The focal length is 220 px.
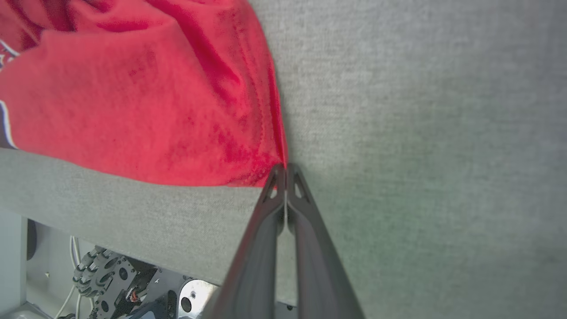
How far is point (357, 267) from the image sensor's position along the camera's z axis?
0.350ft

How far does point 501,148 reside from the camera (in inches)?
3.26

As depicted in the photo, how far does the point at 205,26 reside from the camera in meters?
0.102

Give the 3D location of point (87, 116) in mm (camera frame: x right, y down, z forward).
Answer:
(-126, -26, 134)

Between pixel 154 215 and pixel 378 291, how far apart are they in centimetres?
13.7

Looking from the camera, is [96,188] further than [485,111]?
Yes

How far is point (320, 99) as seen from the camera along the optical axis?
0.325ft

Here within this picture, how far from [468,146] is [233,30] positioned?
0.115 meters

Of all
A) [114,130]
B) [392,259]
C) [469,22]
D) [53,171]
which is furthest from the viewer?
[53,171]

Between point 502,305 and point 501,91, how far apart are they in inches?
3.73

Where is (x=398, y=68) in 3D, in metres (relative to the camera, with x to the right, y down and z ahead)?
(0.048, -0.037, 0.089)

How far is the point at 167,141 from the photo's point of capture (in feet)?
0.393

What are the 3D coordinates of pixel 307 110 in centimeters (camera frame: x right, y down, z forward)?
(1.1, -2.2, 10.1)

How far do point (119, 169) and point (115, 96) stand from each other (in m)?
0.045

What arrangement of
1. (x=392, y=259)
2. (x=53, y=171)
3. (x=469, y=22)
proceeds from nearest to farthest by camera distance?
(x=469, y=22) → (x=392, y=259) → (x=53, y=171)

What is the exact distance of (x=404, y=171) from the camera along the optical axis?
0.094m

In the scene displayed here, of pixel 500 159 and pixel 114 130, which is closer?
pixel 500 159

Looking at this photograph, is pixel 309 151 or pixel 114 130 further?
pixel 114 130

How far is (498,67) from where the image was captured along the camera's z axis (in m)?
0.080

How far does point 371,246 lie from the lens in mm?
103

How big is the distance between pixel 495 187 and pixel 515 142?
0.064ft

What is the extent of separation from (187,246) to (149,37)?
0.398 feet

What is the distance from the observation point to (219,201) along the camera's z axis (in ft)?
0.398
